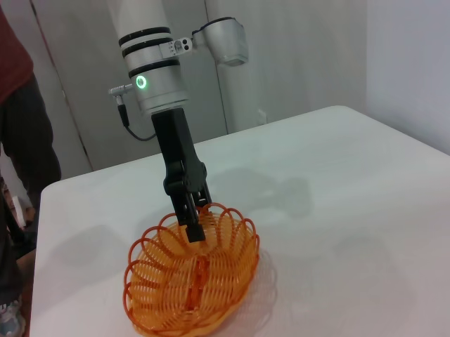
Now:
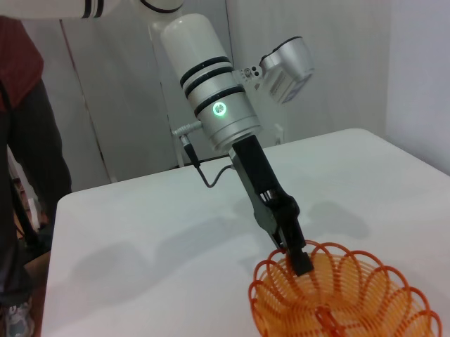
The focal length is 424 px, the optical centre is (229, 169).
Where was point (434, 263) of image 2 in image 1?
[414, 227]
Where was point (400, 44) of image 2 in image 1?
[374, 18]
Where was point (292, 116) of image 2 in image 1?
[274, 101]
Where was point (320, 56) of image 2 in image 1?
[299, 37]
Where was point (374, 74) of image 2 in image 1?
[352, 52]
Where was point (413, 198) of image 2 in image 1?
[393, 168]
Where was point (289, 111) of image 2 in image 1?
[271, 96]
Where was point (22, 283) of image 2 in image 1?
[10, 280]
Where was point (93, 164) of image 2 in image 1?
[76, 159]
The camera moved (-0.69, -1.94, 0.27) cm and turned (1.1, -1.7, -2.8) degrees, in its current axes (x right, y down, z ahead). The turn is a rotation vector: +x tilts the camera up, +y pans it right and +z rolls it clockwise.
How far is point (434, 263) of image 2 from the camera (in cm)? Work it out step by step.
Match in image 1: (414, 227)
Lens distortion: small
Without the rotation = (414, 227) rotated by (-1.1, 1.7, 2.8) degrees = (426, 246)
Disparity in y = 246 - 263 = -17 px
Pixels from centre = 246 - 169 = 77 px
Depth = (focal length · move down - pixels from centre · move ahead) / disparity = (424 · (-1.94) - 77 · 0.27) / (-17) = (-822.56 - 20.79) / (-17) = -843.35 / (-17) = 49.6 cm
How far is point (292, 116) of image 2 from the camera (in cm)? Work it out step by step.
Match in image 1: (274, 101)
Lens distortion: small
Without the rotation = (274, 101) rotated by (-1.1, 1.7, 2.8) degrees = (290, 112)
Disparity in y = 112 - 116 = -4 px, too small to triangulate
Estimated depth ≈ 161.9 cm
